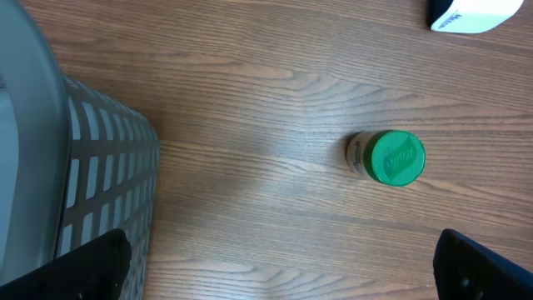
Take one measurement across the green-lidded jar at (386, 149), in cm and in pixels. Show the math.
Real size: about 6.0 cm
Opposite edges: (386, 131), (386, 183)
Size in pixels = 183 - 131 = 52 px
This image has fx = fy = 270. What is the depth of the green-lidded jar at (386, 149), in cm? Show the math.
Distance from the camera = focal length * real size / size in pixels = 270 * 6.0 / 52 = 31.2 cm
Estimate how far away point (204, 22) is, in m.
0.370
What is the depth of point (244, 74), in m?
0.377
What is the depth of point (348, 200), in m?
0.395
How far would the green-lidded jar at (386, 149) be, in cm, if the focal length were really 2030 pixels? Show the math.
Distance from the camera = focal length * real size / size in pixels = 2030 * 6.0 / 52 = 234.2 cm
